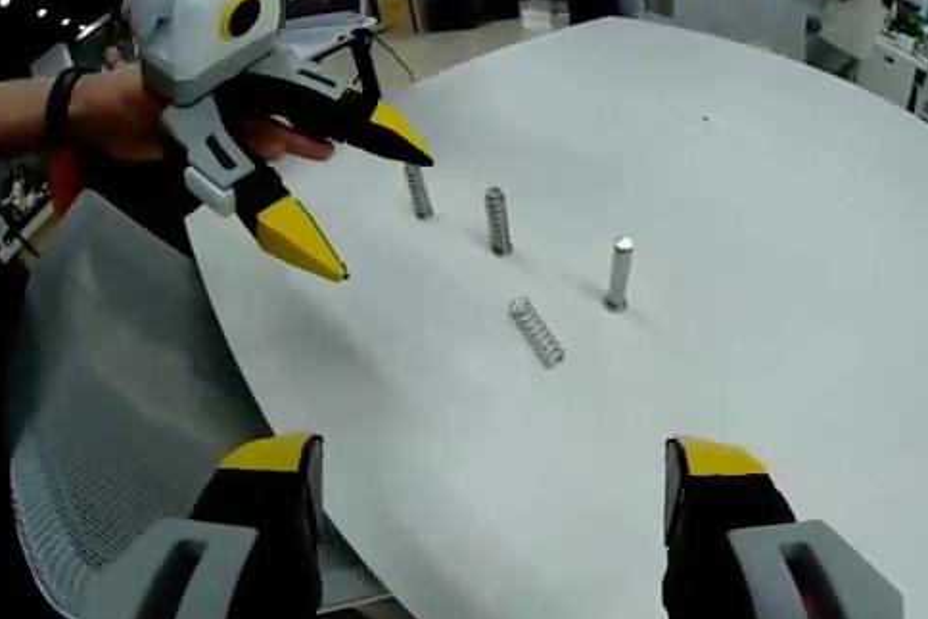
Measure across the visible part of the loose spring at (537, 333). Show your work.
True size ≈ 5.2 cm
Edges: (514, 299), (557, 363)
Size in the image = √((557 − 514)² + (363 − 299)²) = 77 px
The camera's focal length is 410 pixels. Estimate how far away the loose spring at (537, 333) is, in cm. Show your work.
Distance = focal length × true size ÷ size in the image = 410 × 5.2 ÷ 77 = 27.7 cm
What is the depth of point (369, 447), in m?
0.224
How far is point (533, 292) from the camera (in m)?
0.296
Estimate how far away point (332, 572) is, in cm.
15.7
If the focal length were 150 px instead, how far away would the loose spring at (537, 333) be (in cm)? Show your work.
Distance = focal length × true size ÷ size in the image = 150 × 5.2 ÷ 77 = 10.1 cm
